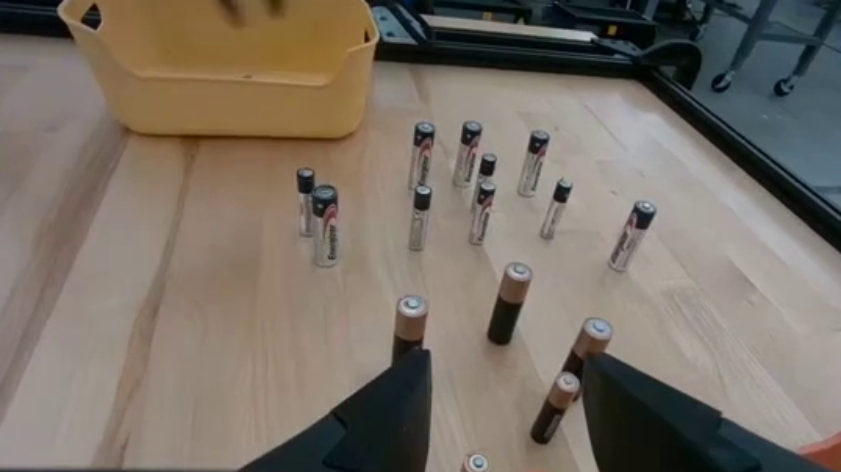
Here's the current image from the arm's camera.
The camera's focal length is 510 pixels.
- left/right + up/down from the gripper axis to the silvery battery at (x=538, y=138)
A rough figure will do. Reply in plain English.
- You'd go 4 centimetres right and 2 centimetres up.
- The small dark battery at (x=565, y=386) relative to the end effector axis, up/down, as seen from the wrist camera? A rough figure will do. Reply in plain English.
- Moving 5 centimetres down aligns it.
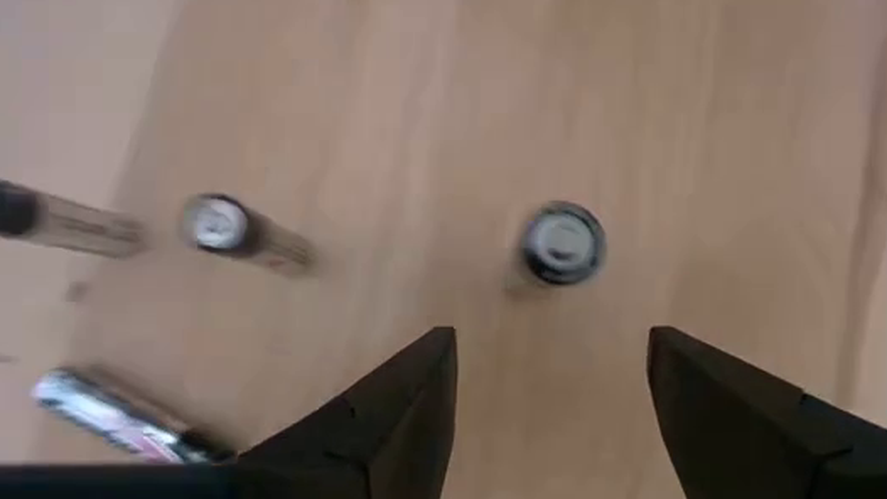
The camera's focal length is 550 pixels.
- left/right + up/down from the gripper axis to the silvery battery at (x=19, y=213)
A rough figure will do. Reply in plain English.
- You'd go 10 centimetres left and 3 centimetres up.
